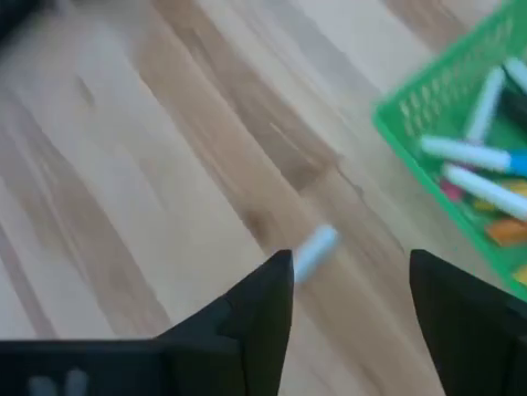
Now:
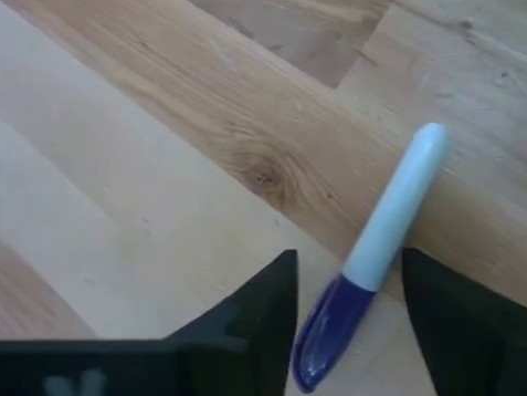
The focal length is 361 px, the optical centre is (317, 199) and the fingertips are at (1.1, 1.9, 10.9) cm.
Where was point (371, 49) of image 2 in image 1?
[317, 181]
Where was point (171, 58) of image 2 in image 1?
[229, 152]
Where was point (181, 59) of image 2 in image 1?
[234, 155]
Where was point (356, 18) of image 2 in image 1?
[314, 164]
